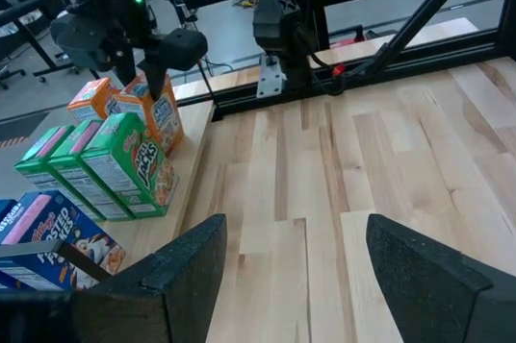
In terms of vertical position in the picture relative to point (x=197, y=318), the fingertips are further up.
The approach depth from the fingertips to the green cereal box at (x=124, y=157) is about 24.2 cm.
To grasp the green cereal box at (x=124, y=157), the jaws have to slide left.
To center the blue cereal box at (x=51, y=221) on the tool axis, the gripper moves 21.9 cm to the left and 8.9 cm down.
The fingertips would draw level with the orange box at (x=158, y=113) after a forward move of 36.4 cm.
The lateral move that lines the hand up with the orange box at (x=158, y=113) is 17.5 cm to the left.
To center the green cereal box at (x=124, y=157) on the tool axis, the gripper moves 17.6 cm to the left and 4.8 cm down.
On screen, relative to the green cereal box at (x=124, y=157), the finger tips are lower.
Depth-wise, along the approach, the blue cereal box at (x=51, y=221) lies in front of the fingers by 16.5 cm.
